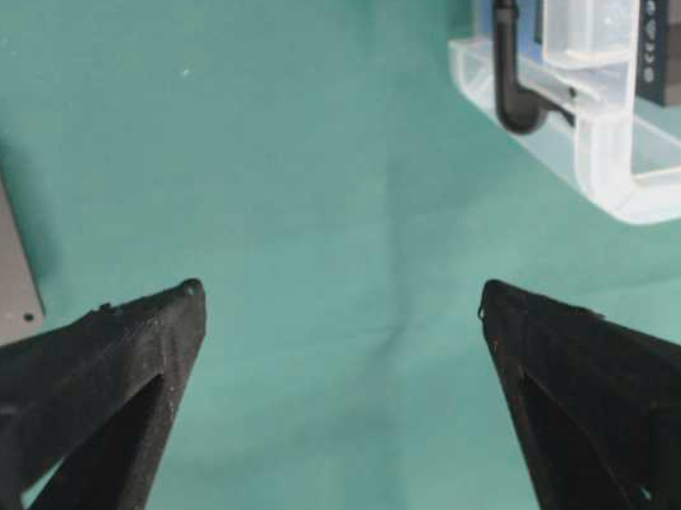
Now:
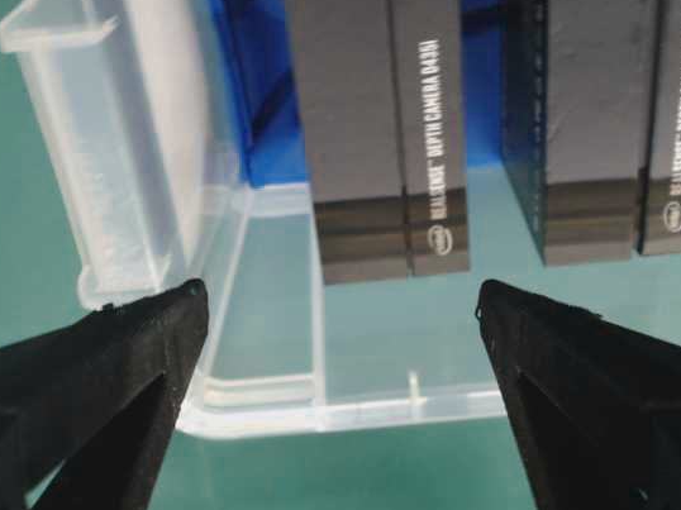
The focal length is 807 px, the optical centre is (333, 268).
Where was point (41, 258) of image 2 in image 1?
[269, 171]
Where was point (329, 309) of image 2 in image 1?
[664, 129]
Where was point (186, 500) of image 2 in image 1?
[372, 428]
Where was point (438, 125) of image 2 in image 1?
out of view
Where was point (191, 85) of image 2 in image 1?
out of view
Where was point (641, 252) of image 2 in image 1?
out of view
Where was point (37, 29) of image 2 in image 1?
out of view
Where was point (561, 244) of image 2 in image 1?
out of view
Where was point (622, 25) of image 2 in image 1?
out of view
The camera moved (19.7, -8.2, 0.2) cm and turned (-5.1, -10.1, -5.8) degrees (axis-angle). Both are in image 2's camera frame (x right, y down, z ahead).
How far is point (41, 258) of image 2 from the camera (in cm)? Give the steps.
Match in image 1: (269, 171)
Lens distortion: small
With the camera's turn undone = (269, 171) rotated by (5.1, 10.1, 5.8) degrees = (426, 98)
Shift in x = 426 - 41 = 385 px
Pixels from centre = 426 - 333 = 93 px
Depth = (focal length * move right - pixels from centre * move ahead) / shift = (807 * 19.7 - 93 * 0.2) / 385 = (15897.9 - 18.6) / 385 = 15879.3 / 385 = 41.2 cm
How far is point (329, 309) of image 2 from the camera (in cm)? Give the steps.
Match in image 1: (664, 129)
Lens distortion: small
With the camera's turn undone = (664, 129) rotated by (5.1, 10.1, 5.8) degrees = (872, 82)
Shift in x = 872 - 329 = 543 px
Pixels from centre = 872 - 333 = 539 px
Depth = (focal length * move right - pixels from centre * move ahead) / shift = (807 * 19.7 - 539 * 0.2) / 543 = (15897.9 - 107.8) / 543 = 15790.1 / 543 = 29.1 cm
